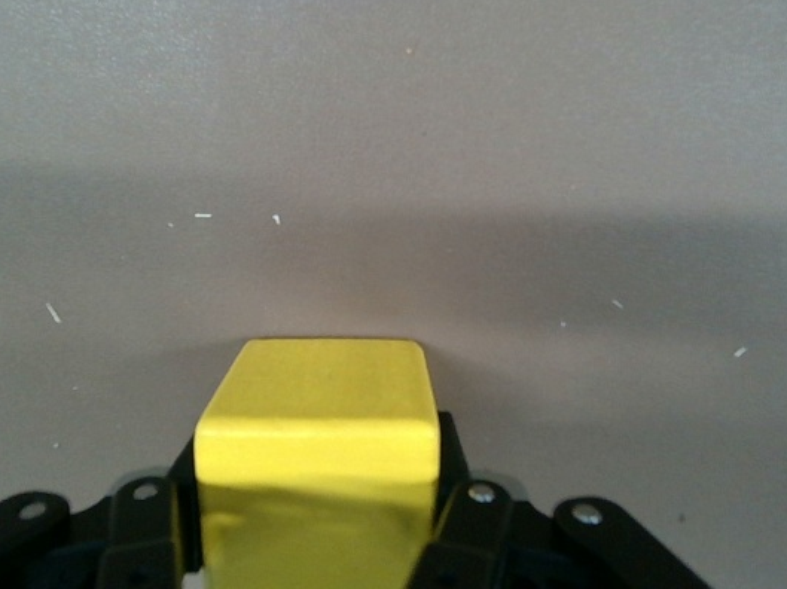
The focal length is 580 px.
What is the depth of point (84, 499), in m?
0.18
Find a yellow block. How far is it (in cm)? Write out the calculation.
Position in the image: (319, 432)
Edge pixels: (195, 464), (438, 464)
Apparent size = 438 - 195 = 243 px
Physical size ~ 5.0 cm
Distance from the camera = focal length * physical size / apparent size = 580 * 5.0 / 243 = 11.9 cm
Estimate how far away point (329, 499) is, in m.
0.12
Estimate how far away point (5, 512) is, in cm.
10.5
